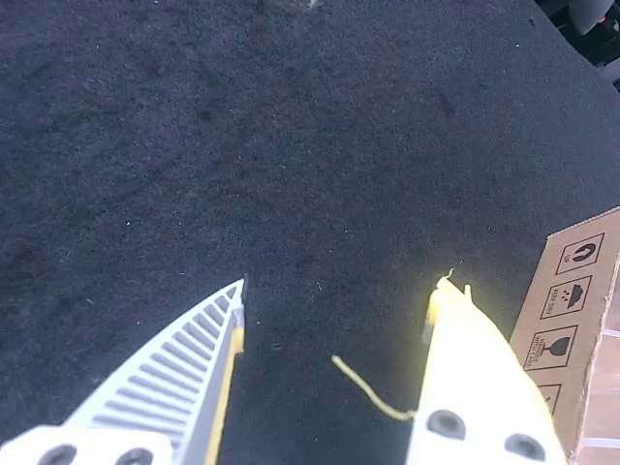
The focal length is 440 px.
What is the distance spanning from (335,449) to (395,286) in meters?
0.075

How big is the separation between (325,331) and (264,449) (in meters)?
0.050

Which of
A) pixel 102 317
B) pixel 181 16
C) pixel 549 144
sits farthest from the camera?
pixel 549 144

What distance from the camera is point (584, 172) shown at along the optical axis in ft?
1.001

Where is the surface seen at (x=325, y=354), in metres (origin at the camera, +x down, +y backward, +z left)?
(0.052, -0.181, -0.011)

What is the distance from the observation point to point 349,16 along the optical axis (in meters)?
0.262

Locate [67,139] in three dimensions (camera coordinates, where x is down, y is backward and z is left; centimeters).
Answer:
(-3.4, -17.0, 8.9)

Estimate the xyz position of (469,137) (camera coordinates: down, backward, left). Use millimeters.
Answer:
(-54, -266, -103)

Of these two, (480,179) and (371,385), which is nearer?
(371,385)

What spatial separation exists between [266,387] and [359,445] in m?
0.045

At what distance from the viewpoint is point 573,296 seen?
215 mm

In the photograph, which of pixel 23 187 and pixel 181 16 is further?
pixel 181 16

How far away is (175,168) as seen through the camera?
18.3cm

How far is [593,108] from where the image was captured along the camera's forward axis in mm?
338

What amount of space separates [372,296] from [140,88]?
136mm

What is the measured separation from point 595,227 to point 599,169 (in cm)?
9.9

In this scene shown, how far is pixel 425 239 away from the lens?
0.224 metres

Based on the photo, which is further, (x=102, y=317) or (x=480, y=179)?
(x=480, y=179)

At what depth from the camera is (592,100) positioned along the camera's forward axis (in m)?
0.342

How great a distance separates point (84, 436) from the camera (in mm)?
75

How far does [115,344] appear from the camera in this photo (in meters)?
0.152

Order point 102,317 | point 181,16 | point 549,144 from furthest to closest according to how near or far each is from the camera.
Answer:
point 549,144, point 181,16, point 102,317

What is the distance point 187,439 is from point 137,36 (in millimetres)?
178
